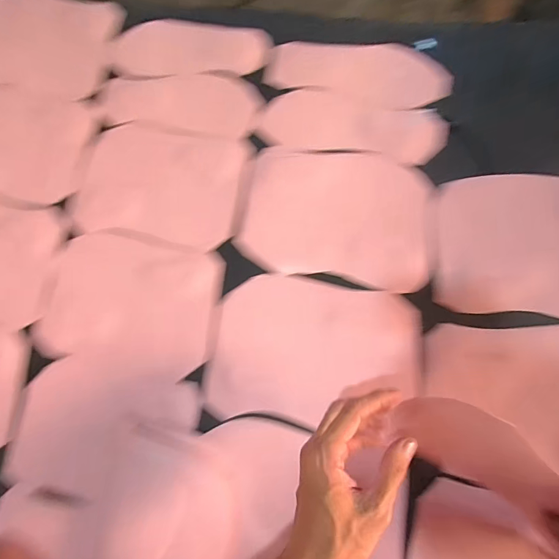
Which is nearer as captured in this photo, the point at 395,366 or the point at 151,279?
the point at 395,366

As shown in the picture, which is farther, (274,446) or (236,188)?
(236,188)

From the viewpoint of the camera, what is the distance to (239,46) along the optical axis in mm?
562

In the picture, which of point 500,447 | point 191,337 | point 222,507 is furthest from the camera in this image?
point 191,337

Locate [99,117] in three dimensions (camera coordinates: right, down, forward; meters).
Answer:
(-0.284, -0.256, 0.576)

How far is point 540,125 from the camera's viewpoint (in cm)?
55.0

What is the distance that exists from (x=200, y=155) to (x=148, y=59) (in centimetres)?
19.5

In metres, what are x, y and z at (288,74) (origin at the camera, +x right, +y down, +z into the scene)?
(0.014, -0.312, 0.555)

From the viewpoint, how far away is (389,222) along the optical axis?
48.5 cm

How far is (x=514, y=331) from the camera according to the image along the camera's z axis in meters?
0.423

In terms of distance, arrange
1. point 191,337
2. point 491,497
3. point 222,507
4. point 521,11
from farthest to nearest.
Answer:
point 521,11 > point 191,337 > point 222,507 > point 491,497

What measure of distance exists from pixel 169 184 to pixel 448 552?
0.576 meters

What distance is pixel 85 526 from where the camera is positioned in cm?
46.2

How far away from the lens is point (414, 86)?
1.693 ft

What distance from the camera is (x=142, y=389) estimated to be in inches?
19.01

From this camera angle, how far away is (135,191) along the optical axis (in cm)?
55.2

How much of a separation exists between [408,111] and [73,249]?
1.741ft

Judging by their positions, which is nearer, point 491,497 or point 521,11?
point 491,497

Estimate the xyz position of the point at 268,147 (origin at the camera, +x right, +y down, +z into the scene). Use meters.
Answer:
(-0.017, -0.196, 0.539)

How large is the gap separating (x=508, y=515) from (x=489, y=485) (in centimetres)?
3.6

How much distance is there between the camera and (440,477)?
404 mm

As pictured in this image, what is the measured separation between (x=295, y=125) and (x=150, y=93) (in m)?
0.240

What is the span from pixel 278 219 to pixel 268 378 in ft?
0.719
